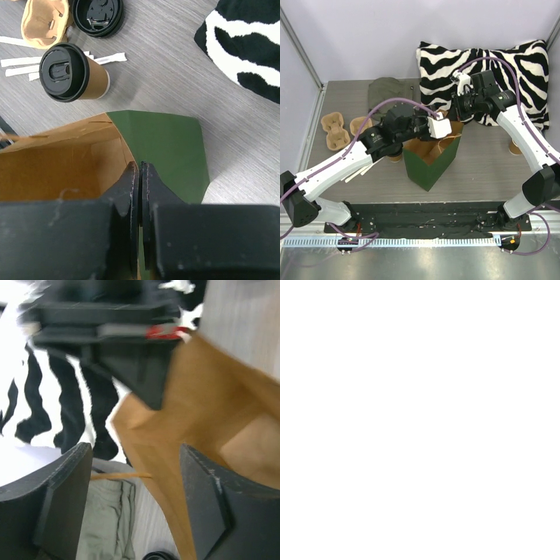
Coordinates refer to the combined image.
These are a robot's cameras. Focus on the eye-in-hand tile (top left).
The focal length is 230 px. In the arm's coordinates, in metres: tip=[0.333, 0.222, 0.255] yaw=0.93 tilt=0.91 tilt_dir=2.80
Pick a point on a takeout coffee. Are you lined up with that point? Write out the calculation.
Takeout coffee: at (73, 73)
Spot straight below the gripper: (197, 148)
Gap right in the picture: about -0.157 m
Gap up in the picture: about 0.108 m
Picture right, in the arm's axes = (cos(yaw), sin(yaw)) = (cos(0.93), sin(0.93)) = (0.598, 0.802)
Picture up, in the arm's axes = (-sin(yaw), cos(yaw)) = (-0.802, 0.598)
Move = gap right * picture right + gap up * picture up = -0.157 * (0.598, 0.802) + 0.108 * (-0.802, 0.598) = (-0.181, -0.061) m
New position = tip + move = (0.333, 0.222) + (-0.181, -0.061) = (0.152, 0.161) m
Length of the move = sqrt((-0.181)^2 + (-0.061)^2) = 0.191 m
Lined up (within 0.02 m)? 0.191 >= 0.02, so no
